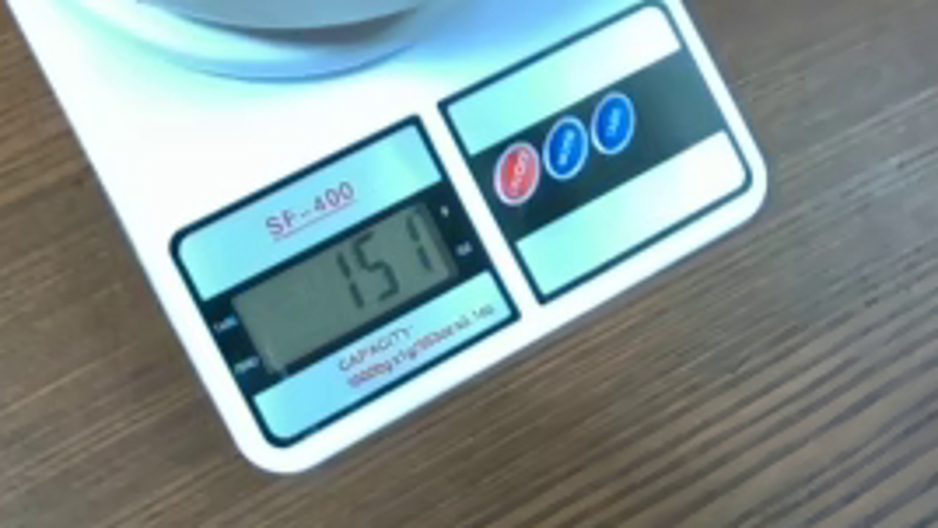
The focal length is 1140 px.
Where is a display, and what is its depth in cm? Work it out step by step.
Position in the image: (372, 274)
Edge pixels: (253, 337), (438, 237)
Size in pixels = sqrt((438 - 253)^2 + (337 - 237)^2) = 210 px
Real size: about 5.0 cm
Depth = focal length * real size / size in pixels = 1140 * 5.0 / 210 = 27.1 cm
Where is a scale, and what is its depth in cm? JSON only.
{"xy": [404, 183], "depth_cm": 27.3}
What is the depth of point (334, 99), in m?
0.272
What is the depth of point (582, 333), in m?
0.293
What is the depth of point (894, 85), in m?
0.323
